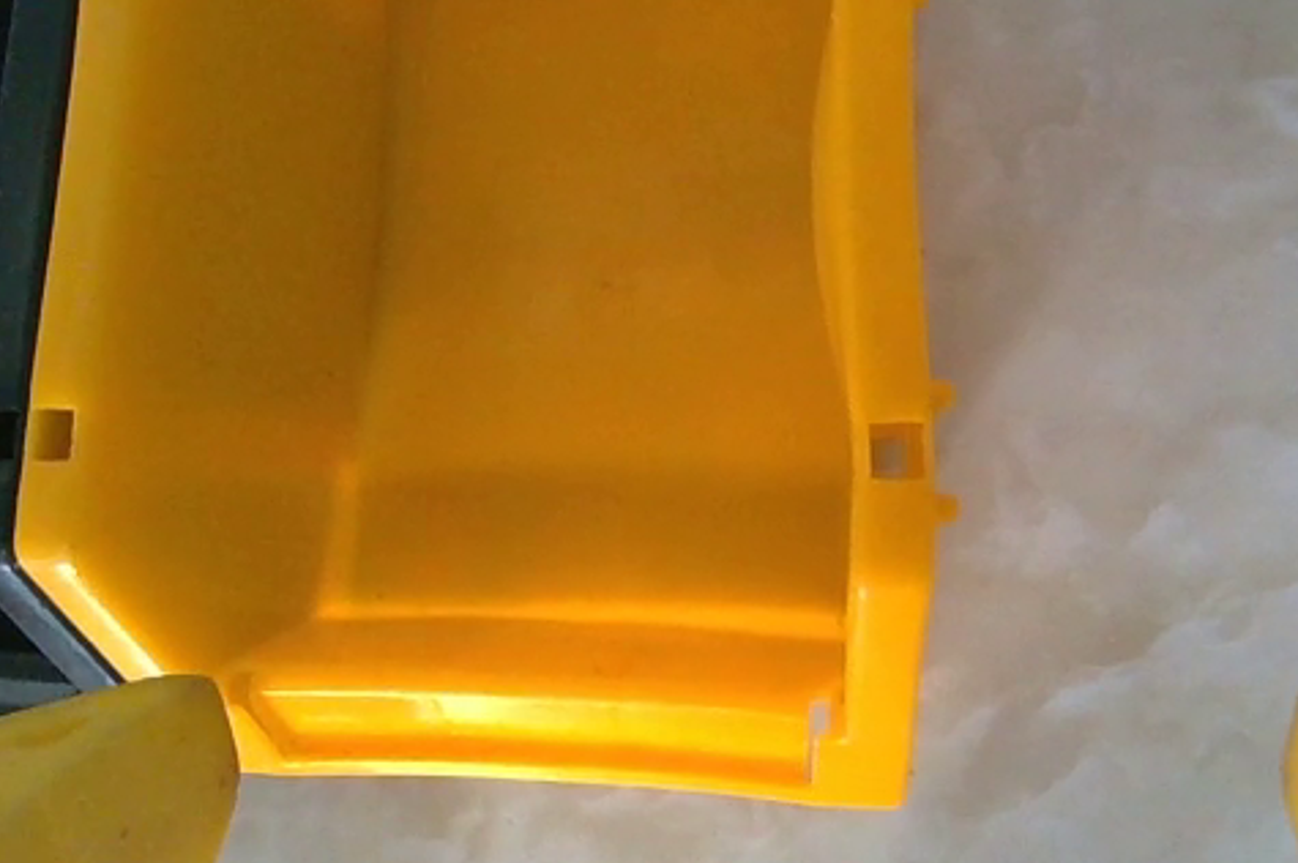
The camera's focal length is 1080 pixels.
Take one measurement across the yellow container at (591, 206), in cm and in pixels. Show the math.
Physical size ≈ 12.0 cm
Edges: (60, 183), (919, 236)
Apparent size = √((919 - 60)² + (236 - 183)²) = 861 px
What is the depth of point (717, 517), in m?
0.208
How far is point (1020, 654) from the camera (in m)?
0.202
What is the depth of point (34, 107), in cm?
15.4
